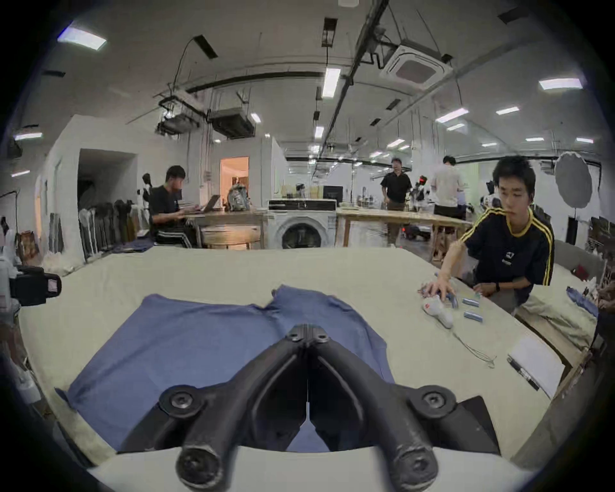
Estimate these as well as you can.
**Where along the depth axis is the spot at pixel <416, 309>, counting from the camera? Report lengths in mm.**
approx. 466 mm

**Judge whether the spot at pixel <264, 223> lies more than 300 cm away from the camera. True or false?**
false

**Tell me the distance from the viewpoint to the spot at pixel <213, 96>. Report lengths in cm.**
approx. 424.8 cm

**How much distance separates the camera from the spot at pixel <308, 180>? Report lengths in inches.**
approx. 321.8 in

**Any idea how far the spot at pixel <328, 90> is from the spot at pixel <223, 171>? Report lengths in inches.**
approx. 188.2 in

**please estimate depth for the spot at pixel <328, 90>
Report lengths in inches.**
approx. 123.5 in

